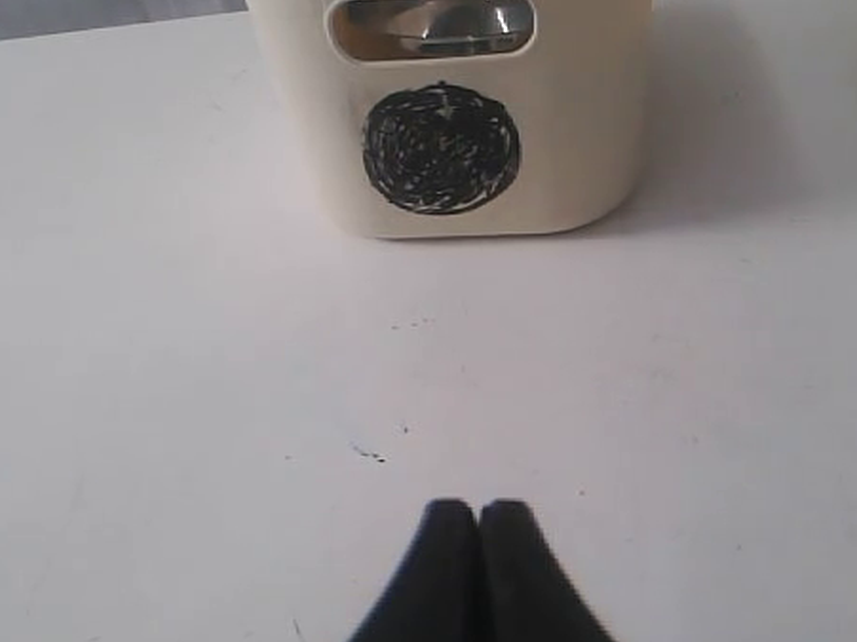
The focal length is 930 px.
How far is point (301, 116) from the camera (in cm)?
39.6
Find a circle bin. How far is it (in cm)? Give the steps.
Location: (457, 65)
Opposite edges: (272, 71), (645, 71)
Apparent size = 645 − 272 = 373 px
Physical size ≈ 15.5 cm
Depth = focal length × physical size ÷ apparent size = 930 × 15.5 ÷ 373 = 38.6 cm
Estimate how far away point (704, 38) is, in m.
0.57
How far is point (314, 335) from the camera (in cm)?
39.0
